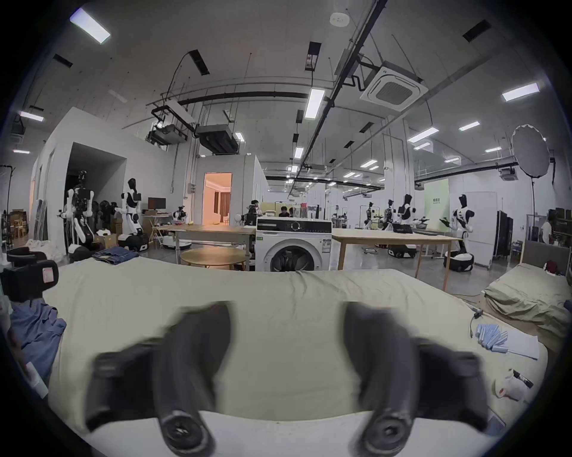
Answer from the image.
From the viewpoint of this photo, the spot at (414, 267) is 274.8 centimetres away.
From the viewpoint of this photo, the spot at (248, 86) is 397.9 centimetres away.
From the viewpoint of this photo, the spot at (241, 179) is 604.5 centimetres away.
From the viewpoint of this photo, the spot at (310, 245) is 127.9 centimetres away.
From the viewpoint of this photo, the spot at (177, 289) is 55.4 centimetres away.
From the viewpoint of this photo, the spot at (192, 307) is 45.5 centimetres away.
